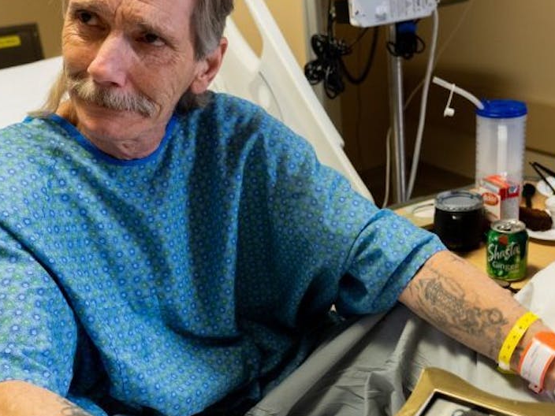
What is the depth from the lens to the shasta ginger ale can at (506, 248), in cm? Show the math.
Edge pixels: (508, 219), (506, 284)
True size parallel to the image plane ≈ 12.6 cm
Size in pixels = √((508 - 506)² + (284 - 219)²) = 65 px
Focal length ≈ 710 px
Depth = focal length · true size / size in pixels = 710 · 12.6 / 65 = 137.6 cm
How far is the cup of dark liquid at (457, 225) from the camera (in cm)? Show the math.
Edge pixels: (461, 189), (461, 254)
True size parallel to the image plane ≈ 14.0 cm
Size in pixels = 254 - 189 = 65 px
Depth = focal length · true size / size in pixels = 710 · 14.0 / 65 = 152.9 cm
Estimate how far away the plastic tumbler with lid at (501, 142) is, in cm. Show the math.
Edge pixels: (512, 99), (510, 183)
True size parallel to the image plane ≈ 20.7 cm
Size in pixels = √((512 - 510)² + (183 - 99)²) = 84 px
Depth = focal length · true size / size in pixels = 710 · 20.7 / 84 = 175.0 cm
